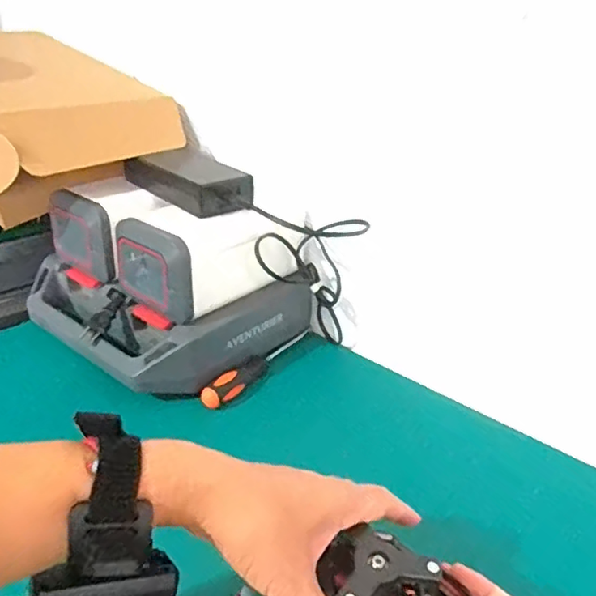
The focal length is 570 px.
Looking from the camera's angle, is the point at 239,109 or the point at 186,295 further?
the point at 239,109

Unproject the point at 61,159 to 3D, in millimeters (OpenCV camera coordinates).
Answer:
(-256, -150, 615)

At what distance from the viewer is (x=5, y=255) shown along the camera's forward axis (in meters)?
0.753

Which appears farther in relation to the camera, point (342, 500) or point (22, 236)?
point (22, 236)

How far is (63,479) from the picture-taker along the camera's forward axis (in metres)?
0.250

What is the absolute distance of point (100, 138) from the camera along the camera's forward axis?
64.5 cm

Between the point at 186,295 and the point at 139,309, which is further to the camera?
the point at 139,309

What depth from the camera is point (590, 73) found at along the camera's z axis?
1264 millimetres

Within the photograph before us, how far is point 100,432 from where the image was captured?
272mm

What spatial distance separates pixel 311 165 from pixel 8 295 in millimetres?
954

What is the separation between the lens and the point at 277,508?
11.02 inches

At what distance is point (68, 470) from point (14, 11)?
3.870 feet

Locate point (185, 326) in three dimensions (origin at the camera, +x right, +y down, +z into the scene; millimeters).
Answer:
(-115, 29, 579)

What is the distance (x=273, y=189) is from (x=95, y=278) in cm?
88.0

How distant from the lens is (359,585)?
29.3cm

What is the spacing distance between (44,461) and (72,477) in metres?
0.014

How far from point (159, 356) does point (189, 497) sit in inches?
12.26

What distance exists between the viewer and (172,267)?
557 millimetres

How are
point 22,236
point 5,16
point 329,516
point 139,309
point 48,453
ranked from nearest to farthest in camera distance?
point 48,453, point 329,516, point 139,309, point 22,236, point 5,16

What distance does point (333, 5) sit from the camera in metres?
1.468

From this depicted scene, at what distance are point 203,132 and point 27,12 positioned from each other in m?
0.425

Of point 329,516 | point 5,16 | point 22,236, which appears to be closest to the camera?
point 329,516

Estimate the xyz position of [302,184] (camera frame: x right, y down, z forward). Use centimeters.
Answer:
(1.2, -30.7, 153.9)
